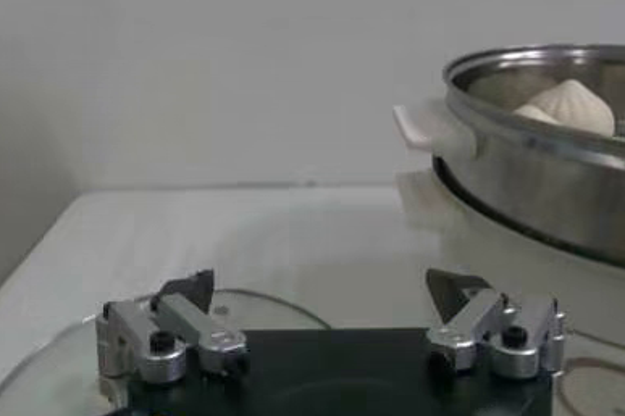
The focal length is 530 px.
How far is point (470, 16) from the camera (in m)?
0.66
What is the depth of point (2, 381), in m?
0.42
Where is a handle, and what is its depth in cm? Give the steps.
Position in the image: (435, 133)
Edges: (396, 121), (473, 132)
Size in pixels = √((473 − 396)² + (132 − 121)²) = 78 px
True size ≈ 5.7 cm
Distance from the camera = focal length × true size / size in pixels = 530 × 5.7 / 78 = 38.7 cm
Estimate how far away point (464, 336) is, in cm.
16.1
